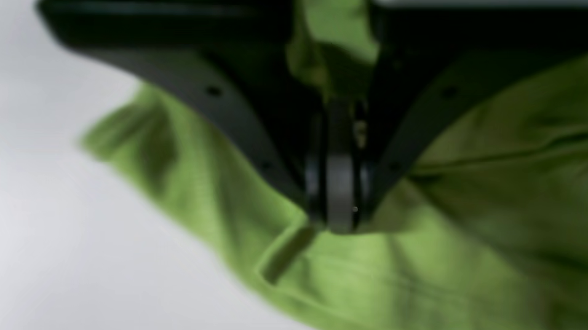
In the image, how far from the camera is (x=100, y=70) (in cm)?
15.0

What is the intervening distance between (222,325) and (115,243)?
0.051m

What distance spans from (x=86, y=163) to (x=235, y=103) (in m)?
0.103

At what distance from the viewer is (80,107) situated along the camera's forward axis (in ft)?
0.473

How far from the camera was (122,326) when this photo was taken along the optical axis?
123 millimetres

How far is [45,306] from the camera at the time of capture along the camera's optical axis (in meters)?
0.122

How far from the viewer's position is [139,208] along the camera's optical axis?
0.135 meters

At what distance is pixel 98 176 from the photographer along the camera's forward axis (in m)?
0.137

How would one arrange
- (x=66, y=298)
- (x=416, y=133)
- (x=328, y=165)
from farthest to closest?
(x=66, y=298)
(x=328, y=165)
(x=416, y=133)

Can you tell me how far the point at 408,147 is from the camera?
70mm

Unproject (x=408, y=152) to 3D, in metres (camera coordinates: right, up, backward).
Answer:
(0.026, 0.003, -0.072)

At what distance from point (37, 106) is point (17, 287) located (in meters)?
0.068

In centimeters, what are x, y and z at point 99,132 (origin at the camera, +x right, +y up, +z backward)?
(-7.5, 1.2, -14.0)

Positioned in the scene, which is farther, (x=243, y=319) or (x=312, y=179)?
(x=243, y=319)

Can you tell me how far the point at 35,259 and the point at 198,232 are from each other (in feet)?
0.179

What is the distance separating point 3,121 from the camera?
0.138 metres

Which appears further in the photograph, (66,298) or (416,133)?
(66,298)
